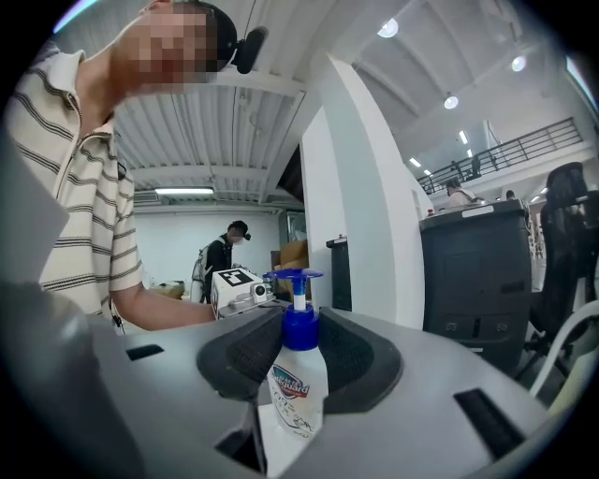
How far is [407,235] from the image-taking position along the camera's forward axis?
1.427ft

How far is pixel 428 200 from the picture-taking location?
2.469 m

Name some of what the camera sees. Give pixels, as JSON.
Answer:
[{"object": "soap dispenser", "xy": [297, 380]}]

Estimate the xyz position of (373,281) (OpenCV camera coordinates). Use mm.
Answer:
(261, 153, 454)

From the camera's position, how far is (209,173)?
7.214ft

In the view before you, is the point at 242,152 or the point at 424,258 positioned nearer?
the point at 424,258

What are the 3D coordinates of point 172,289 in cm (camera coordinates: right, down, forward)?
(-280.3, 114.4, 240.0)

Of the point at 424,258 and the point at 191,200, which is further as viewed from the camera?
the point at 191,200

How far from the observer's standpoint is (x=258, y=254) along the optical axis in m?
3.811

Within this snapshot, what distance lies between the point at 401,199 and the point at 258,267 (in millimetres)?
3747

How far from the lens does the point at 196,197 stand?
329.7 cm

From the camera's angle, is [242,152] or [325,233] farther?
[242,152]

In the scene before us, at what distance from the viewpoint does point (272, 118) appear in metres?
1.477

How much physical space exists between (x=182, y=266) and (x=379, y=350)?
4.250m

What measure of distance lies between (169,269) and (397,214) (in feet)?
14.622

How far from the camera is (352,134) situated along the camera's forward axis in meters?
0.507

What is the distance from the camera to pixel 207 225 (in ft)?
10.932

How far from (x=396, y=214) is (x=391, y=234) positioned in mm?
83
